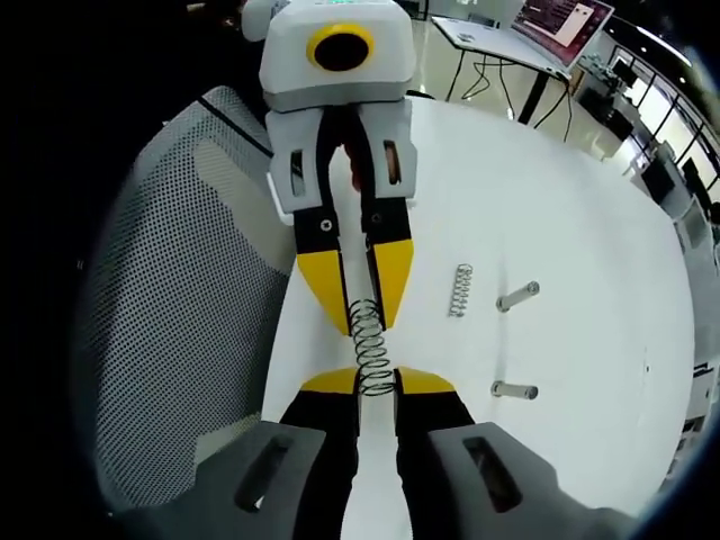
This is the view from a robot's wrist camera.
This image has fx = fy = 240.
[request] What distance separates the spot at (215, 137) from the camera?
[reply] Looks like 15.3 centimeters.
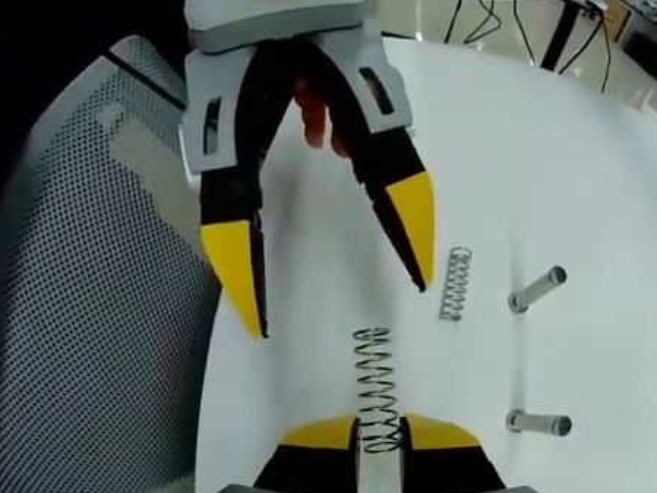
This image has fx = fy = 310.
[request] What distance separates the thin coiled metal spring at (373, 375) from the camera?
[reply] Looks like 18.1 centimeters.
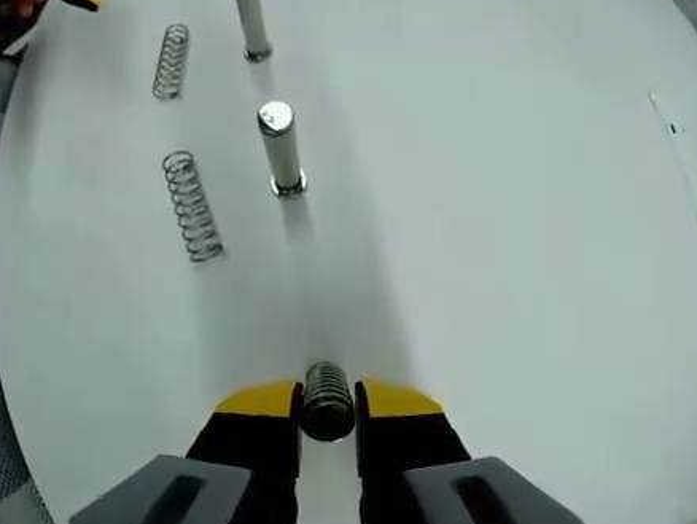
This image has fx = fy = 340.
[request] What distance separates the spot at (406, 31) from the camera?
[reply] Looks like 17.6 centimeters.
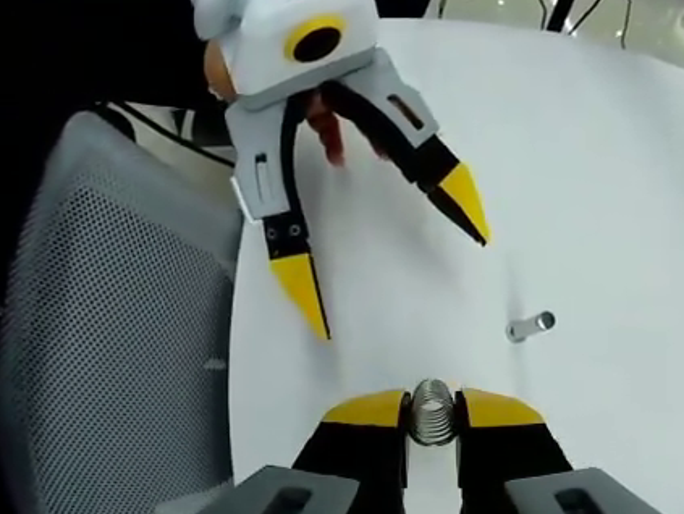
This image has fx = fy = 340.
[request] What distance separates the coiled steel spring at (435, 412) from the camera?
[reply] Looks like 10.1 centimeters.
